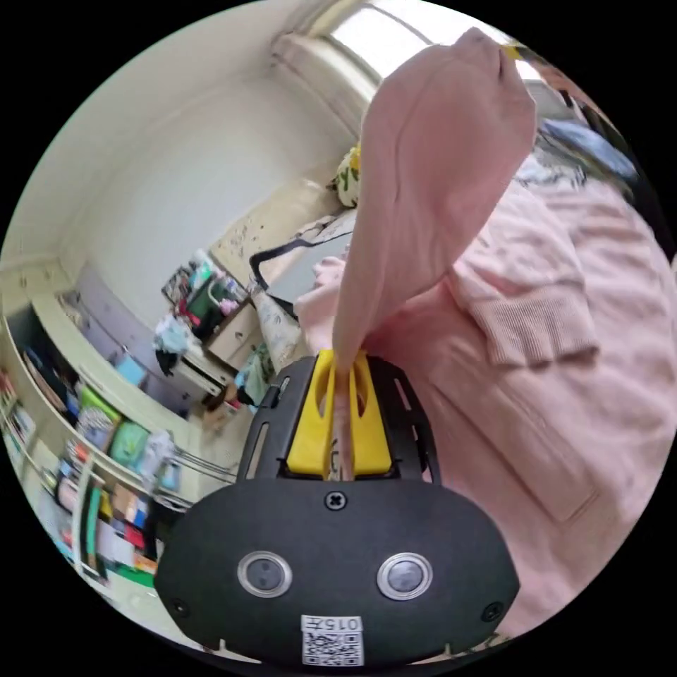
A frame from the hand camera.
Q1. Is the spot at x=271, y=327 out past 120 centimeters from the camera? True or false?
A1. False.

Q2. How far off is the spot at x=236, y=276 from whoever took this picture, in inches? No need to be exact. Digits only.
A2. 73

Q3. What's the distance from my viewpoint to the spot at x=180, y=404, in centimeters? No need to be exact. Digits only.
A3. 202

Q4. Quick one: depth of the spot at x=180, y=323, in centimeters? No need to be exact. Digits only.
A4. 150

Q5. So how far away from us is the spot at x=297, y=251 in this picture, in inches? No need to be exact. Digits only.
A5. 59

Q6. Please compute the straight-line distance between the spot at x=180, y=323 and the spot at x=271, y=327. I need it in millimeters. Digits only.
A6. 1535

